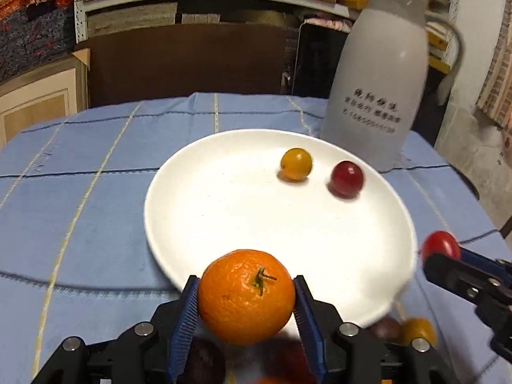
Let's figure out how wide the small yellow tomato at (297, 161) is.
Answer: In reality, the small yellow tomato at (297, 161) is 3.6 cm wide.
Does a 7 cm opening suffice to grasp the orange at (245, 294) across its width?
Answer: Yes
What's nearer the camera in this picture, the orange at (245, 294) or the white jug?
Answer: Looking at the orange at (245, 294) and the white jug, what sits nearer the lens is the orange.
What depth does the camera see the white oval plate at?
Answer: The distance from the camera to the white oval plate comes out to 25.4 cm.
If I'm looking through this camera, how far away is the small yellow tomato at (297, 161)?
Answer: The small yellow tomato at (297, 161) appears at a camera distance of 26.4 cm.
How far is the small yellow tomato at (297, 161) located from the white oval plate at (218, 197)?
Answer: The segment joining the small yellow tomato at (297, 161) and the white oval plate at (218, 197) has a length of 9.4 cm.
